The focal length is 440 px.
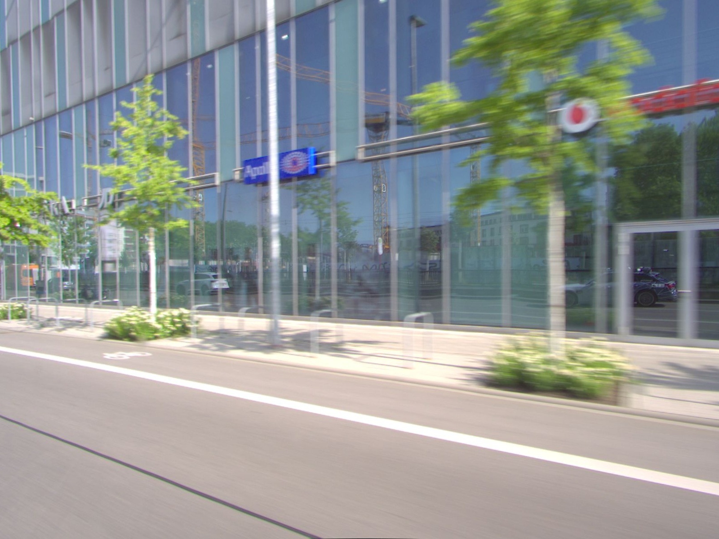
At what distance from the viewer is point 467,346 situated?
928 cm

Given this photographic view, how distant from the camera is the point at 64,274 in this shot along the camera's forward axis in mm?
21956

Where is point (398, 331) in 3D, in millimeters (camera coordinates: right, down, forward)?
(979, 1517, 11157)

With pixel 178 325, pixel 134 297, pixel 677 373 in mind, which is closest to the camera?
pixel 677 373

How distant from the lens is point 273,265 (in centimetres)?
937

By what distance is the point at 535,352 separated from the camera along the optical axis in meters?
7.23

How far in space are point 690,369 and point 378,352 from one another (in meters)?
5.22

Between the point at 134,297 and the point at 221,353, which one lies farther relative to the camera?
the point at 134,297

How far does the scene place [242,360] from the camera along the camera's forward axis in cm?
837

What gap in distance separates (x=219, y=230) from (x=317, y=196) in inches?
182

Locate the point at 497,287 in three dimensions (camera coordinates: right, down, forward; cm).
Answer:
(921, 113, 2928)

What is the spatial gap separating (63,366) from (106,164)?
4.85m

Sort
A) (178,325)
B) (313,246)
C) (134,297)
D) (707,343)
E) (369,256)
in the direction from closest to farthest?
(707,343) < (178,325) < (313,246) < (134,297) < (369,256)

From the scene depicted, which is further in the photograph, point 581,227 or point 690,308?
point 581,227

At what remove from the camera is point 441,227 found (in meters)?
11.4

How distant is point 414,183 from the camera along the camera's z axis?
15.6 metres

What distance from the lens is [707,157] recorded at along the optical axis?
836cm

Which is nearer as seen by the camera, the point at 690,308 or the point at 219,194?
the point at 690,308

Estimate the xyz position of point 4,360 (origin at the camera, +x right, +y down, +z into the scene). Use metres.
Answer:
(-6.52, 1.61, 8.12)

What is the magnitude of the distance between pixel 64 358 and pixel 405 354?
21.4ft

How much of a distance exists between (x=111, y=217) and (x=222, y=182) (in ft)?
14.8

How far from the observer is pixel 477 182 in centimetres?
721

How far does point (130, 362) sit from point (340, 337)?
4.44 m
